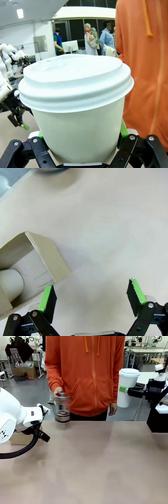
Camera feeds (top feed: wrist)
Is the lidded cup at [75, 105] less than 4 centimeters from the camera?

No.

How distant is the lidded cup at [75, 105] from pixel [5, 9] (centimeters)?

That's roughly 414.0 centimeters.

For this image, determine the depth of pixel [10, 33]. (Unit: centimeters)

509.6 centimeters from the camera.

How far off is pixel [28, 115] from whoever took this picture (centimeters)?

75.7 centimeters.

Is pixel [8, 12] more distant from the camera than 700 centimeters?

No.

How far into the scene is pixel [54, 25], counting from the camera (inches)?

Roughly 229.7 inches.

